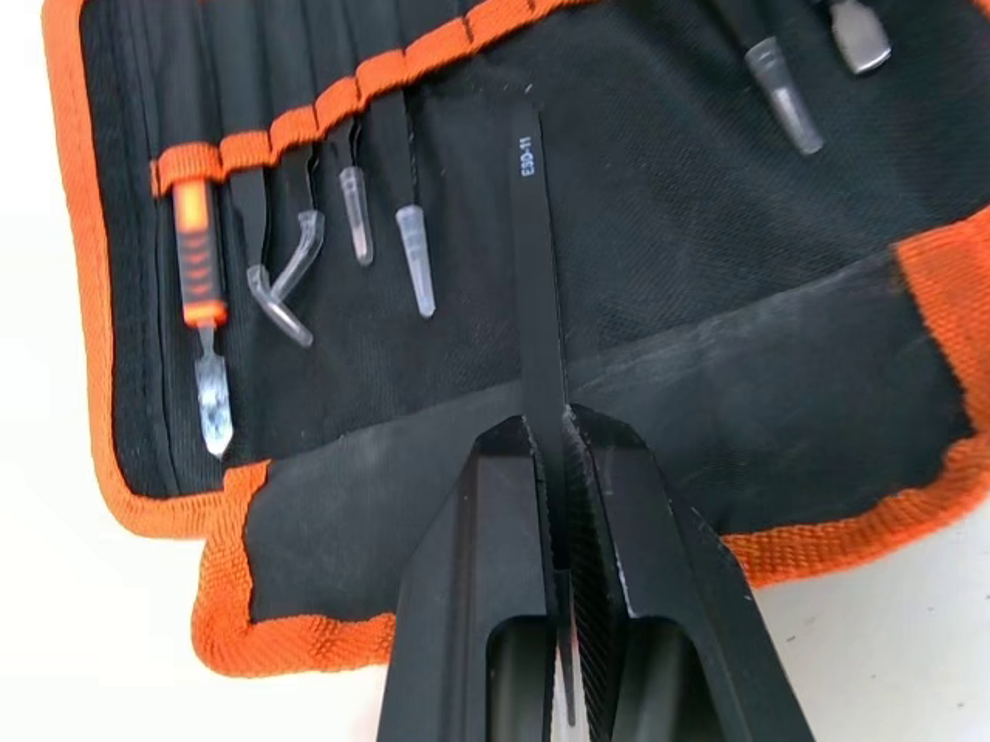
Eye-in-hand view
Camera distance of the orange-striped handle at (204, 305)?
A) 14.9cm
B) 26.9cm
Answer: A)
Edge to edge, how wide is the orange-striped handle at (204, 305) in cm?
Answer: 1.0cm
